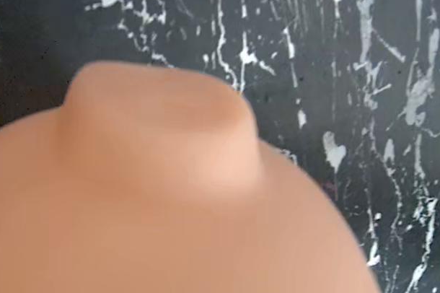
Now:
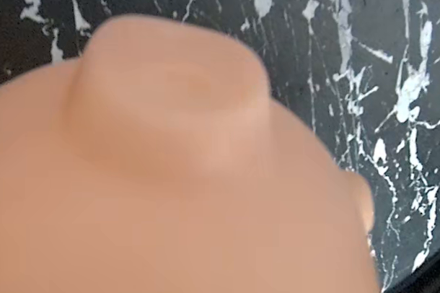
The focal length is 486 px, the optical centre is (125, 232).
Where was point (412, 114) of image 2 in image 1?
[419, 119]
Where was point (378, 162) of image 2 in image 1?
[387, 162]
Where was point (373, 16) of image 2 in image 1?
[390, 12]
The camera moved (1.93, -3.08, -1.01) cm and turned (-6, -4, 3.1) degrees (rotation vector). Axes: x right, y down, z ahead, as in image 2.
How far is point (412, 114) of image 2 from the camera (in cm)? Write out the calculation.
Match in image 1: (419, 119)
Lens distortion: small, but non-square pixels can throw off triangulation
Estimated depth ≈ 22.6 cm
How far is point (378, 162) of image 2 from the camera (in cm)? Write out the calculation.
Match in image 1: (387, 162)
Lens distortion: small, but non-square pixels can throw off triangulation
Estimated depth ≈ 22.5 cm
